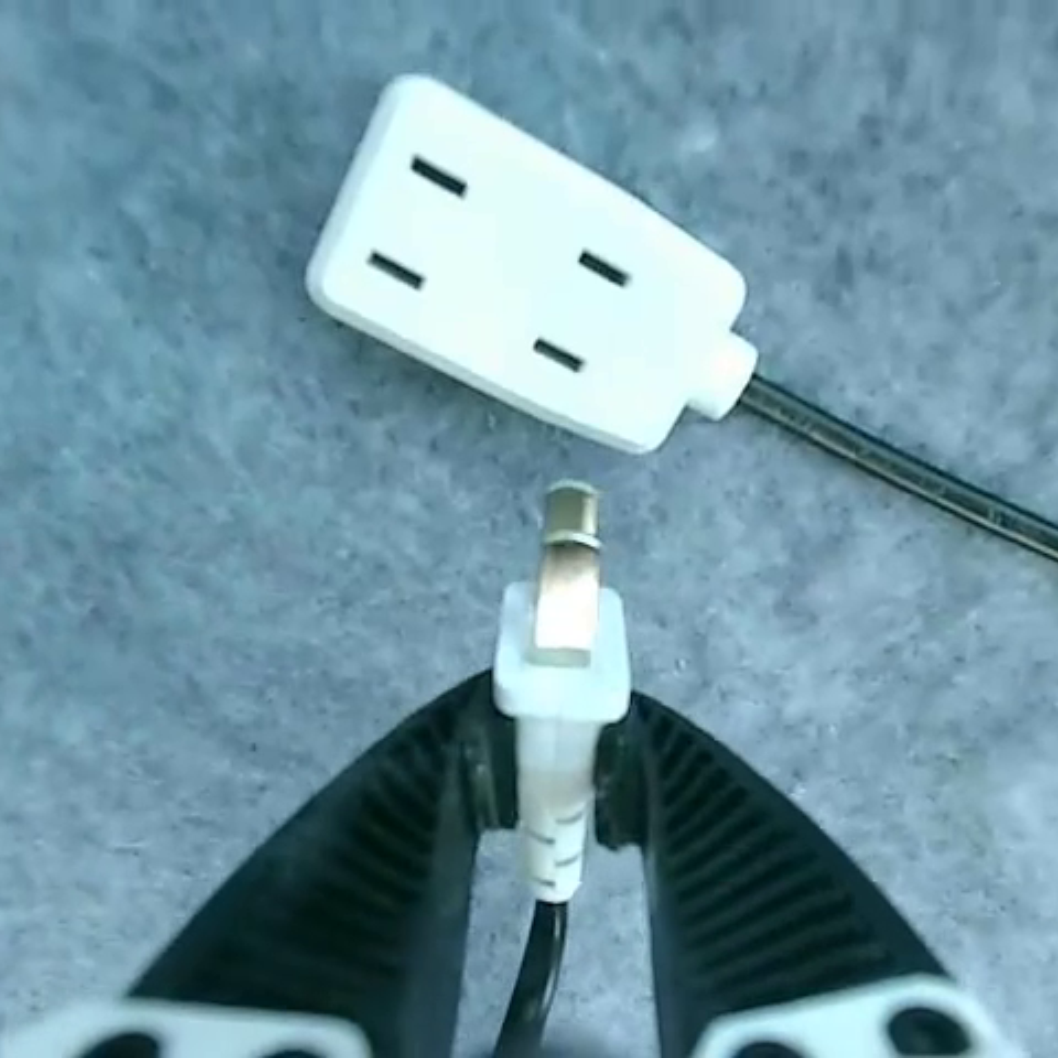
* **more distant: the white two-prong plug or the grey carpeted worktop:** The grey carpeted worktop
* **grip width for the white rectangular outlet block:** 2.9 cm
